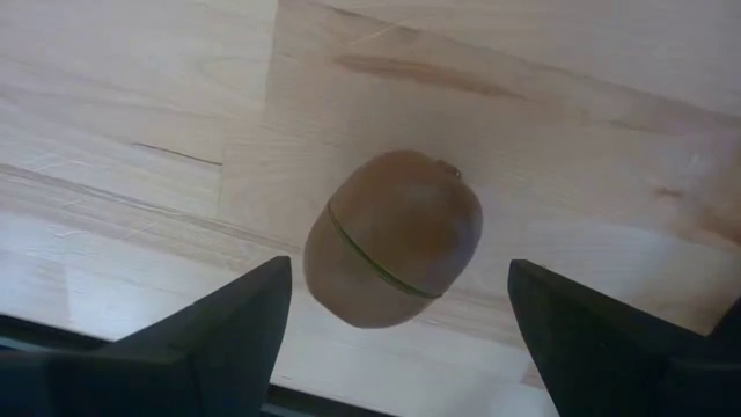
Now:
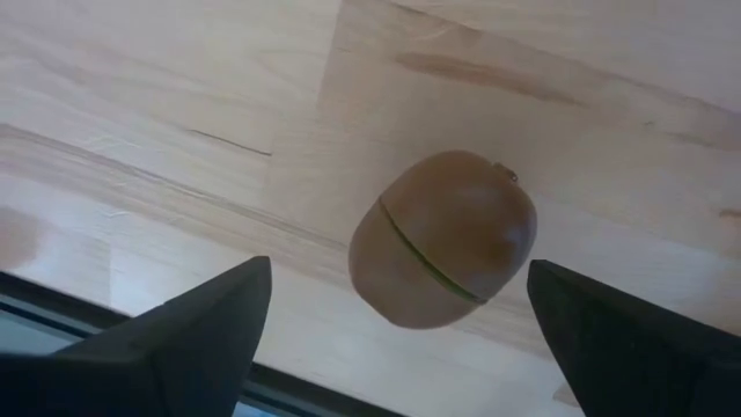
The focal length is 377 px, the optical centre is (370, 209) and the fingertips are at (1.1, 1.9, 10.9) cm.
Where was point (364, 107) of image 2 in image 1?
[310, 111]
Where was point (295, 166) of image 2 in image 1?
[248, 174]
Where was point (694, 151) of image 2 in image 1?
[629, 136]
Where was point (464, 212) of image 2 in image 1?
[408, 212]
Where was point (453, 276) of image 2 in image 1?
[402, 275]
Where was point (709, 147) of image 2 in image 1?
[643, 132]
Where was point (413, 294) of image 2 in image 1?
[366, 296]
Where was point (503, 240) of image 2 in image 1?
[449, 236]
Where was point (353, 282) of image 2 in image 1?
[309, 287]
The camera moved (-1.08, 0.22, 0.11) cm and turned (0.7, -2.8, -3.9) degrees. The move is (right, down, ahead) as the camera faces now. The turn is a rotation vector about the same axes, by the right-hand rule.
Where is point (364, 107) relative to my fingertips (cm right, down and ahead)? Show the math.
Match in image 1: (310, 111)
Lens distortion: small
Without the rotation = (310, 111) rotated by (-0.7, 2.8, 3.9) degrees = (335, 113)
Parallax in x = 335 - 364 = -29 px
Pixels from centre = 335 - 370 = -35 px
Depth = (focal length * move right - pixels from centre * move ahead) / parallax = (377 * (-1.08) - (-35) * 0.11) / (-29) = (-407.16 - (-3.85)) / (-29) = -403.31 / (-29) = 13.9 cm
Right of the camera = (x - centre x) * depth / focal length = (364 - 370) * 13.9 / 377 = -0.2 cm
Down from the camera = (y - centre y) * depth / focal length = (107 - 209) * 13.9 / 377 = -3.8 cm
Offset = (right, down, depth) - fingertips = (-0.2, -3.8, 13.9) - (1.1, 1.9, 10.9) = (-1.3, -5.7, 3.0) cm
Between the fingers? no
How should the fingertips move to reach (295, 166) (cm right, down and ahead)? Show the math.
Match in image 1: (248, 174)
Lens distortion: small
Without the rotation = (248, 174) rotated by (-0.7, 2.8, 3.9) degrees = (271, 172)
Parallax in x = 271 - 295 = -24 px
Pixels from centre = 271 - 370 = -99 px
Depth = (focal length * move right - pixels from centre * move ahead) / parallax = (377 * (-1.08) - (-99) * 0.11) / (-24) = (-407.16 - (-10.89)) / (-24) = -396.27 / (-24) = 16.5 cm
Right of the camera = (x - centre x) * depth / focal length = (295 - 370) * 16.5 / 377 = -3.3 cm
Down from the camera = (y - centre y) * depth / focal length = (166 - 209) * 16.5 / 377 = -1.9 cm
Offset = (right, down, depth) - fingertips = (-3.3, -1.9, 16.5) - (1.1, 1.9, 10.9) = (-4.4, -3.8, 5.6) cm
Between the fingers? no
